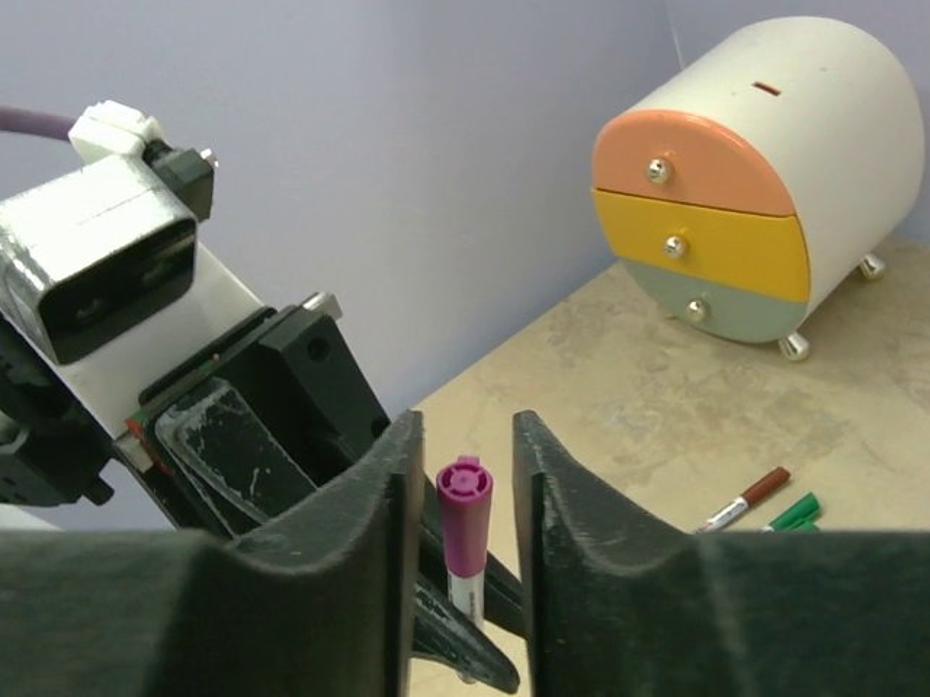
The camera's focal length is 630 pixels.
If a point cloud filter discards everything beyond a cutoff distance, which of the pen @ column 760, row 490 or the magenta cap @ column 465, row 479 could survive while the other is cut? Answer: The magenta cap
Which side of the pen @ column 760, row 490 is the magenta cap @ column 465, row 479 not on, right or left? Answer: Right
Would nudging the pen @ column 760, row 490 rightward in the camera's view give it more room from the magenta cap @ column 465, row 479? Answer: Yes
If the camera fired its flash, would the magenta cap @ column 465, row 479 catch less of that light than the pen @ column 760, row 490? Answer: No
